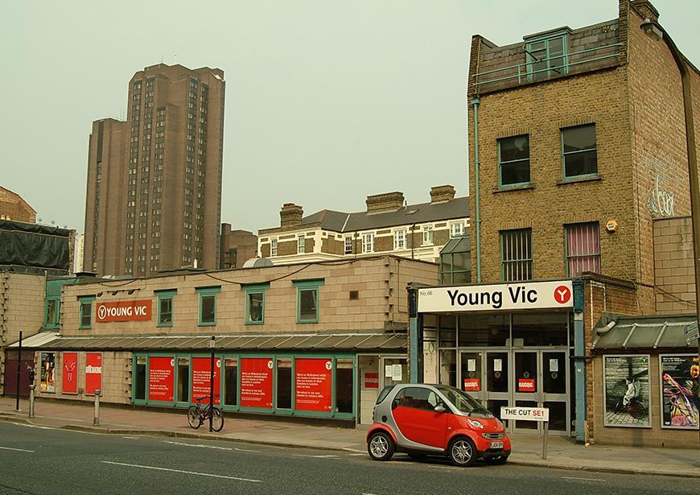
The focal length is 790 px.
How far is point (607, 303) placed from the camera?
22.3m

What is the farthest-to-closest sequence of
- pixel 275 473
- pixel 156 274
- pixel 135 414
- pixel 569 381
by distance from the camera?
1. pixel 156 274
2. pixel 135 414
3. pixel 569 381
4. pixel 275 473

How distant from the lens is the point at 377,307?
2752cm

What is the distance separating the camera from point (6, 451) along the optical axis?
18.6m

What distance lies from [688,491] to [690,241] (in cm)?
1281

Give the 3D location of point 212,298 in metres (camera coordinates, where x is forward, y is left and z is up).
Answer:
(33.31, 5.79, -2.13)

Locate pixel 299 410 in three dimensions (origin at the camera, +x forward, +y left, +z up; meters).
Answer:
(28.45, 1.80, -5.82)

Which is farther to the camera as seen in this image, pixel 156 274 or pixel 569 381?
pixel 156 274

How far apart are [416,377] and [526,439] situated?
3.77 m

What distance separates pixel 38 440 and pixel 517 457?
511 inches

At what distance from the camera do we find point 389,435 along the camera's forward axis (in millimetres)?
18109

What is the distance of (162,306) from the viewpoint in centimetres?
3550

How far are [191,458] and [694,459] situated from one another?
1128 cm

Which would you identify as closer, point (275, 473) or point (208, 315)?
point (275, 473)

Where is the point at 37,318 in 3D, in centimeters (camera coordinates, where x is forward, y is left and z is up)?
(4434, 1745, -395)

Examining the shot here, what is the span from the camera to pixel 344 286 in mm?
28562

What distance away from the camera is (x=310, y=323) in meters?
29.7

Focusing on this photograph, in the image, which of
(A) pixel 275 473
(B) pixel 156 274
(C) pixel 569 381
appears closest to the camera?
(A) pixel 275 473

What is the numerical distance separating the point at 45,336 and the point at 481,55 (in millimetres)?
28049

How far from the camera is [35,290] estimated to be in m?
44.3

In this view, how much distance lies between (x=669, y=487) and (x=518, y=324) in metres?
10.8

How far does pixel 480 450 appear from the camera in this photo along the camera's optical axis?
1675cm
